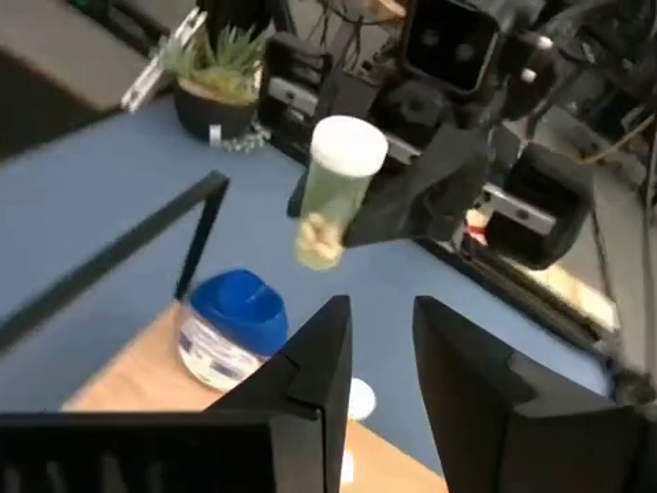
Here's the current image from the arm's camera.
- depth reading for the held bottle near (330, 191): 16.2 centimetres
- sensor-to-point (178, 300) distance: 35.7 centimetres
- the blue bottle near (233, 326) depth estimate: 27.0 centimetres
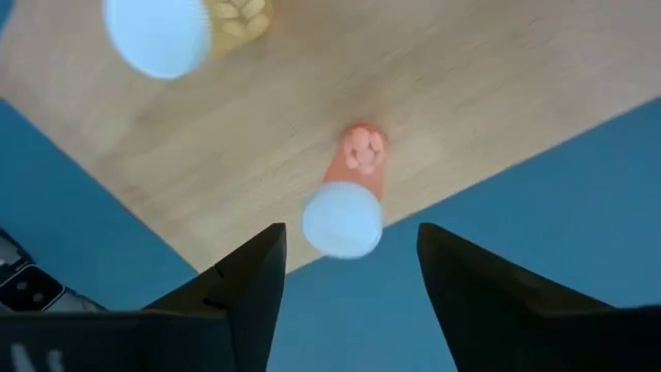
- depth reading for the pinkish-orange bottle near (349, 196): 10.5 centimetres
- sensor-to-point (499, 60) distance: 12.9 centimetres
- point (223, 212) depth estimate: 20.0 centimetres
